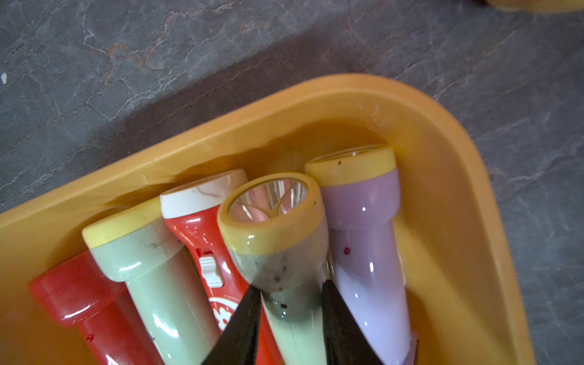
1. Where does the white-headed red flashlight at column 196, row 228 lie vertically with respect to the gripper's line of approach, according to the wrist camera in millimetres?
22 up
2. How far in front of the end effector tip, along its axis, is the white-headed red flashlight at column 196, row 228 in millimetres?
18
3. sideways + vertical offset from gripper axis to the boxed lilac flashlight at column 363, row 220
In millimetres, please.
34 right; 29 up
4. How far left or right of the fingertips is the plain red flashlight at column 79, row 293 in millimetres?
117 left
5. I'm teleoperating. How do I nudge the gripper in its own frame to get to the pale green flashlight at column 271, row 228 in millimetres?
7 left; 41 up; 5 back
6. Does the end effector need a leftward or rightward shift to align with the white-headed red flashlight at column 196, row 228?
left
7. Approach-axis distance from fingertips to the boxed lilac flashlight at column 363, row 220, please. In millimetres, please.
15
